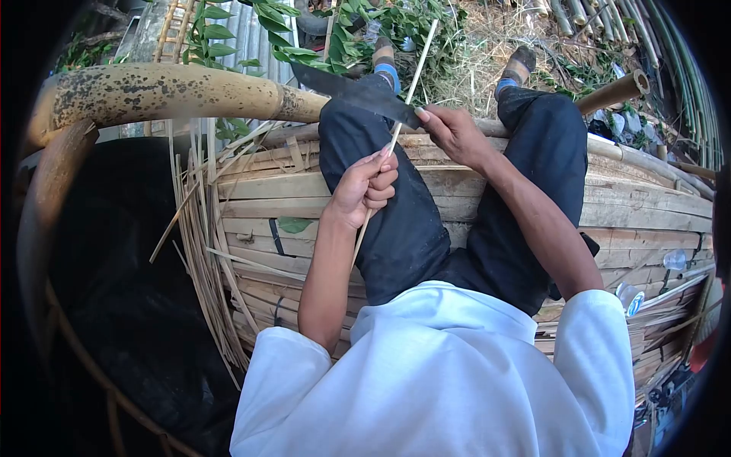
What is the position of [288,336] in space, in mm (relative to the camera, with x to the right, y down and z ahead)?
(-122, 160, 289)

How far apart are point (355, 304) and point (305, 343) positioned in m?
0.332

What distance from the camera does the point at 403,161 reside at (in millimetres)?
368

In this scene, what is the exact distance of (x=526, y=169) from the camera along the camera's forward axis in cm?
29.4

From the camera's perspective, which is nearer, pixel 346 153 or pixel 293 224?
pixel 346 153

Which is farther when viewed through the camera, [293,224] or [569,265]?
[293,224]

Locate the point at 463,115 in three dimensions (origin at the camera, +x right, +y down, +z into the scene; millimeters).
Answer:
(120, -147, 273)

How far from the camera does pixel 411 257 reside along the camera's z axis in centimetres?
37.2

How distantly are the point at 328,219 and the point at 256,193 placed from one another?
354 millimetres

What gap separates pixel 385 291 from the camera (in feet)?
1.298

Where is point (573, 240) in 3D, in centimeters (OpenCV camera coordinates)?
(25.0, 2.0, 21.2)

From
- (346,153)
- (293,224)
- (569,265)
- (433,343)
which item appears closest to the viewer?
(569,265)

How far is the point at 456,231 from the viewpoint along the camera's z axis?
1.488 feet

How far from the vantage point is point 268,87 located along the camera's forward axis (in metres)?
0.338

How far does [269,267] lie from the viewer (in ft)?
2.073

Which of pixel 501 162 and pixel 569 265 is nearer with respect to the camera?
pixel 569 265

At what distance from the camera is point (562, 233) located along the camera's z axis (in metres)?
0.221

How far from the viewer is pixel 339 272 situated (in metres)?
0.352

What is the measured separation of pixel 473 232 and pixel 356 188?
221 millimetres

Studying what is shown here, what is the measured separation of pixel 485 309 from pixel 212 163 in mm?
808

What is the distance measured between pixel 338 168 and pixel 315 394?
32.6 centimetres

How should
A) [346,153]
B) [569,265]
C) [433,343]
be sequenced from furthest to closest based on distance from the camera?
[346,153] → [433,343] → [569,265]

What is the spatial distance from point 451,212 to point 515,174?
0.541 ft
